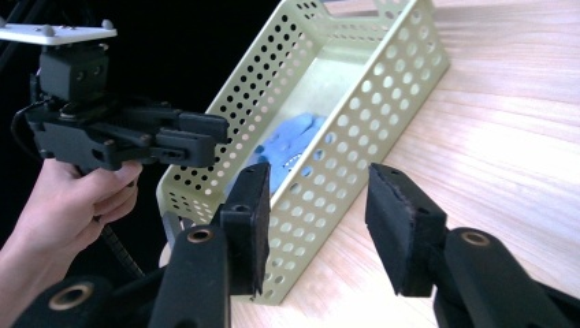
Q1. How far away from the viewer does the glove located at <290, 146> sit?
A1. 0.326 m

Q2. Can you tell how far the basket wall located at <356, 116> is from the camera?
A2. 0.218 m

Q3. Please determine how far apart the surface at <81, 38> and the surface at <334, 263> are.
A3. 0.257 m

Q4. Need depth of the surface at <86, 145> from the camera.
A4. 0.202 m

